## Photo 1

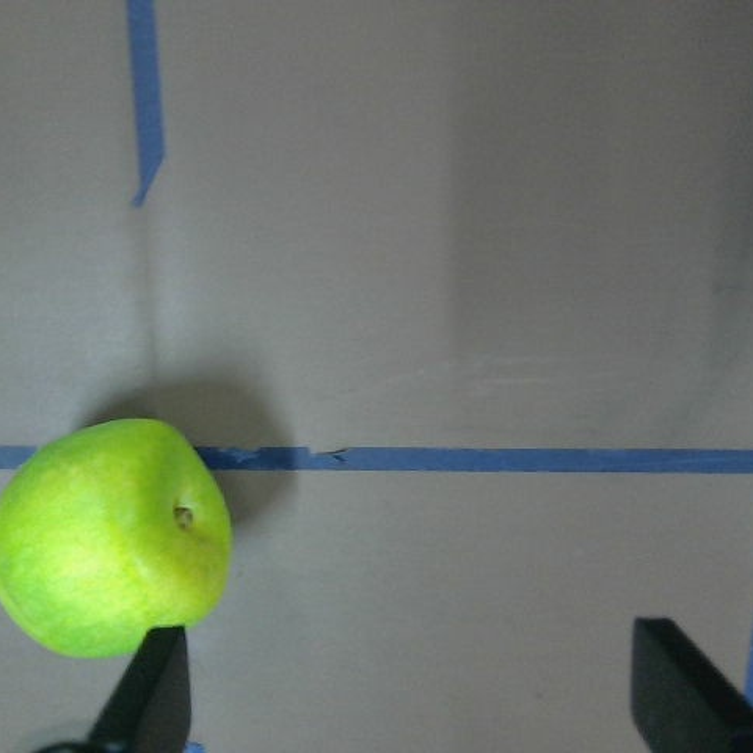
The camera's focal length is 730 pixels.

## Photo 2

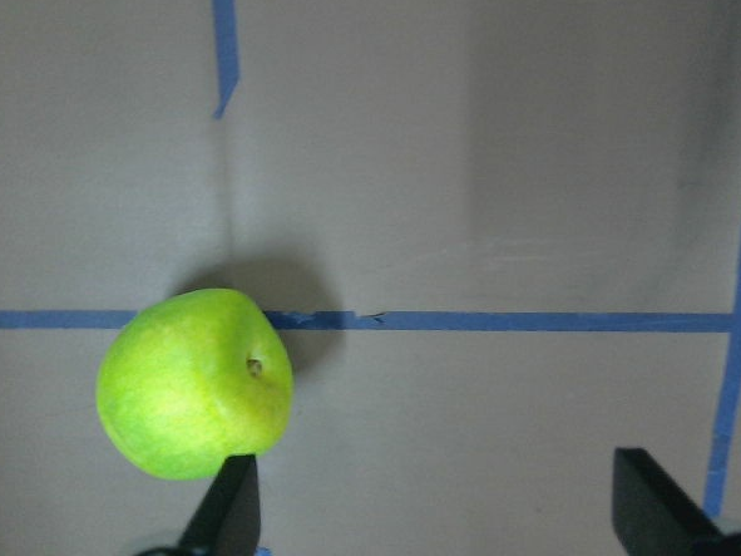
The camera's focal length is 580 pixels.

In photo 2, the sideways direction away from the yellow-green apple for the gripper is right.
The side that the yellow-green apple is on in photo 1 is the left.
